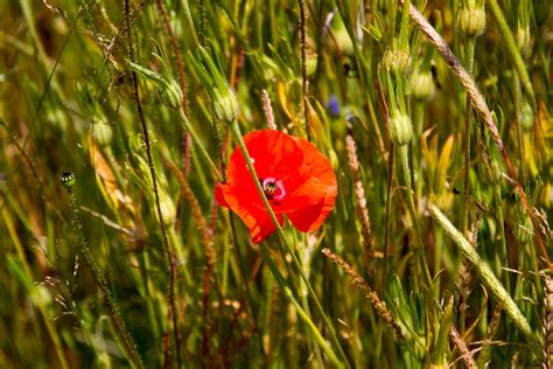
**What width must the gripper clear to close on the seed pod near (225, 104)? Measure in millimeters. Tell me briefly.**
Measured across, the seed pod near (225, 104) comes to 11 mm.

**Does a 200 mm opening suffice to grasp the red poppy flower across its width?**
Yes

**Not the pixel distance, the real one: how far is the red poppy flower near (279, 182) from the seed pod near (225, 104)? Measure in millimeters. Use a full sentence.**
The vector from the red poppy flower near (279, 182) to the seed pod near (225, 104) has a length of 112 mm.

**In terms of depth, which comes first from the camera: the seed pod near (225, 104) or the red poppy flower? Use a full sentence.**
From the camera's viewpoint, the closer of the seed pod near (225, 104) and the red poppy flower is the seed pod.

